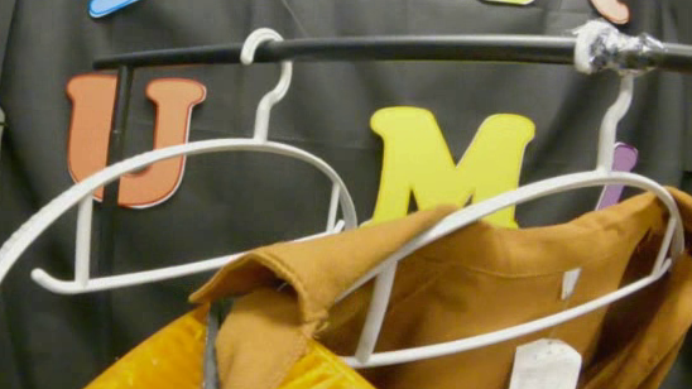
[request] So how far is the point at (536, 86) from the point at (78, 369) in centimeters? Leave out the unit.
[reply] 122.1
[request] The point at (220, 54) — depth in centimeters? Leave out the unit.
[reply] 26.8
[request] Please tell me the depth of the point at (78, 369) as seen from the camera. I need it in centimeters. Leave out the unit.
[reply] 71.9
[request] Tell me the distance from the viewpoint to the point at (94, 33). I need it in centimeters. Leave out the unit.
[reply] 65.0
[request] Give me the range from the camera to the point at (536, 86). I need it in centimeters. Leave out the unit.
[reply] 74.7
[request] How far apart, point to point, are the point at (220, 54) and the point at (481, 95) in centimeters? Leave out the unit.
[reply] 59.9
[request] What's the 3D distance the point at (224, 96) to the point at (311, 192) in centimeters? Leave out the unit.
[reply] 25.6
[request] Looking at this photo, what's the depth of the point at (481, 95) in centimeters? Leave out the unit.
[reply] 73.8
